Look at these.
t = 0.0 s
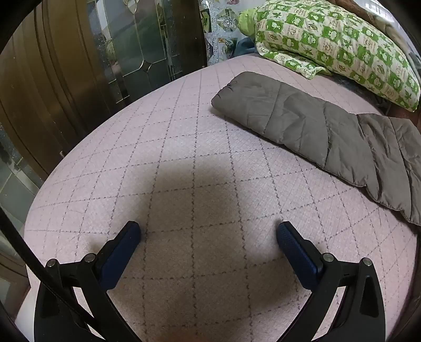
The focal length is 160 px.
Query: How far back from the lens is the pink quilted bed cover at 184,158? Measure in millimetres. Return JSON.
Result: {"result_mm": 145}
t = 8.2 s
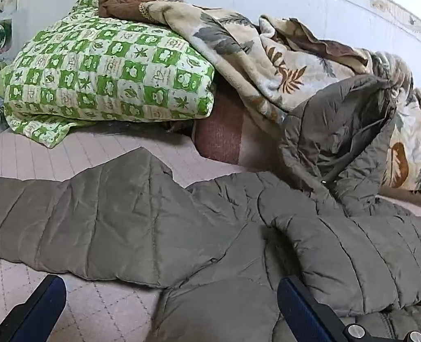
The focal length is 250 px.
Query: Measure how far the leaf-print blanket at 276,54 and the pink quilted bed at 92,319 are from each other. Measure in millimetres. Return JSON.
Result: {"result_mm": 565}
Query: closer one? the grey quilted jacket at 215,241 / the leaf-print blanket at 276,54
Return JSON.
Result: {"result": "grey quilted jacket"}
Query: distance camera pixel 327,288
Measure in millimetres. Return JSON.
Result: {"result_mm": 197}
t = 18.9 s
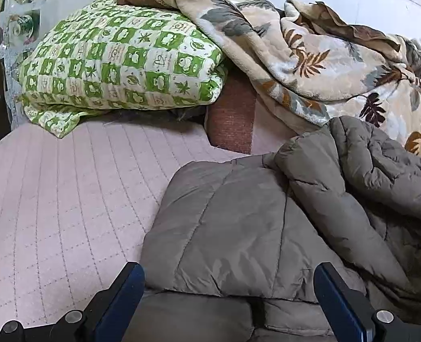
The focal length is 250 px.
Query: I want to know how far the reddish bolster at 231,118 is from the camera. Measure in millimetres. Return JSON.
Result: {"result_mm": 486}
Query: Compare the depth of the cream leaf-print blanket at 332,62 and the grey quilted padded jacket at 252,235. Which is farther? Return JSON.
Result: {"result": "cream leaf-print blanket"}
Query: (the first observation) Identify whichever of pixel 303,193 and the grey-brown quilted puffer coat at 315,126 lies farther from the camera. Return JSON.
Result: {"result": "grey-brown quilted puffer coat at 315,126"}
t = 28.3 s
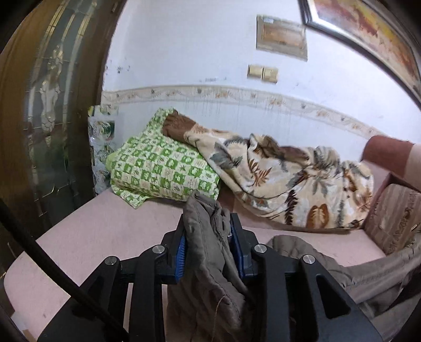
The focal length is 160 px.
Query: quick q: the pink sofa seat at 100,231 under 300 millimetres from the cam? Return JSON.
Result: {"result": false}
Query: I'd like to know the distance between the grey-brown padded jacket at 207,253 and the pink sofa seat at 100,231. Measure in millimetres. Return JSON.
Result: {"result_mm": 536}
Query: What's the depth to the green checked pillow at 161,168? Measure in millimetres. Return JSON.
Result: {"result_mm": 583}
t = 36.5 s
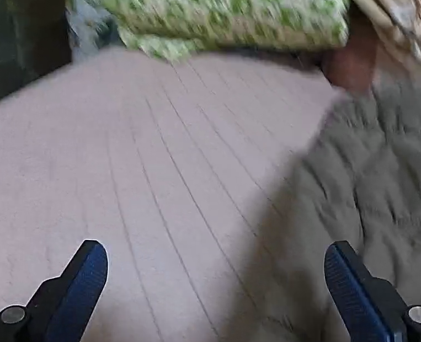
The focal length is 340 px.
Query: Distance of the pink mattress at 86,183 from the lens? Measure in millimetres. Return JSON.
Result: {"result_mm": 326}
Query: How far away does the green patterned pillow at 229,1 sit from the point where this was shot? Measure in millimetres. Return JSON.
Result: {"result_mm": 570}
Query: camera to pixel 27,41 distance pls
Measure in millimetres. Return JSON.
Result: {"result_mm": 885}
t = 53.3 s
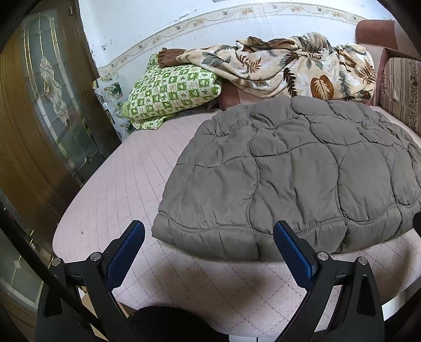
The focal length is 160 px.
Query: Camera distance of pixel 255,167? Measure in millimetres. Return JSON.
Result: {"result_mm": 192}
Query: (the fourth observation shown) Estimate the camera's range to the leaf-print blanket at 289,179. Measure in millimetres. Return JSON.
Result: {"result_mm": 611}
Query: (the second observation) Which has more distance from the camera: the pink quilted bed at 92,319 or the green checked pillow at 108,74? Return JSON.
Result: {"result": "green checked pillow"}
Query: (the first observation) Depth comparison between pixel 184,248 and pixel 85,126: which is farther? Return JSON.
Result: {"result": "pixel 85,126"}
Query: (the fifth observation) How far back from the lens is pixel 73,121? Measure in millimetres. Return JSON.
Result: {"result_mm": 449}
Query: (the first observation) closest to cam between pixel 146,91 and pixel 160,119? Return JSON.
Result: {"result": "pixel 160,119"}
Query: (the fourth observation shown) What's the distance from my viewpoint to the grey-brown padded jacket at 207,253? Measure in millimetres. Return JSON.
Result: {"result_mm": 84}
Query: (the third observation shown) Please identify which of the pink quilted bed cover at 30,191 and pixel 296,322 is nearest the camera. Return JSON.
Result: {"result": "pixel 296,322"}
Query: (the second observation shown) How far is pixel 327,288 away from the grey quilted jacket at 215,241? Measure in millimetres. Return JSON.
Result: {"result_mm": 124}
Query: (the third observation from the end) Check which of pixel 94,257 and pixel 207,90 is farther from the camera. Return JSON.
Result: {"result": "pixel 207,90"}
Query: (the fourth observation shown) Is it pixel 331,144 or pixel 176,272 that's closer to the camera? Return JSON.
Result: {"result": "pixel 176,272"}
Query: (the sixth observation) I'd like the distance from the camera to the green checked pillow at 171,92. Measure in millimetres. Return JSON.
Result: {"result_mm": 610}
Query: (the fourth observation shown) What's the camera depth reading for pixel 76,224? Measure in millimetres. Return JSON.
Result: {"result_mm": 425}
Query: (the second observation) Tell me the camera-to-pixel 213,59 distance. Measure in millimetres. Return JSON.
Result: {"result_mm": 431}
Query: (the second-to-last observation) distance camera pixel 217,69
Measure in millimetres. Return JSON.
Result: {"result_mm": 619}
